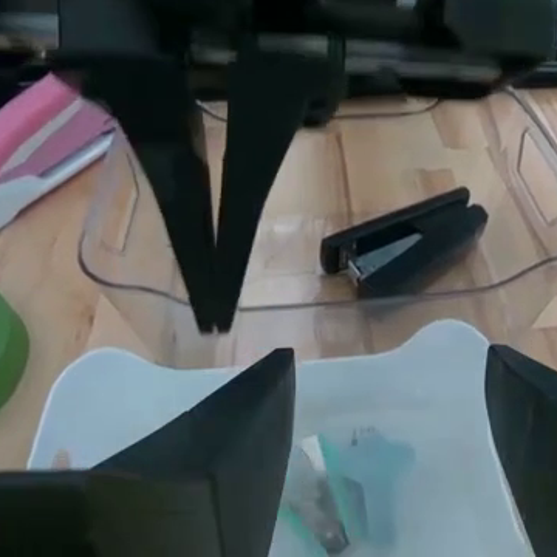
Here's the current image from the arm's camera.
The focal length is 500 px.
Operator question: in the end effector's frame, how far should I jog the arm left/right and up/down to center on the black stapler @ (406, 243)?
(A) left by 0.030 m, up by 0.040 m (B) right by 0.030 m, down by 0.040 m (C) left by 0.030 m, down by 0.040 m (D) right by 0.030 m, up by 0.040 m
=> B
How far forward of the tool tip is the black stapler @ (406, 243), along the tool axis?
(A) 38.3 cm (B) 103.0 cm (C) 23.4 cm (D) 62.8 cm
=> C
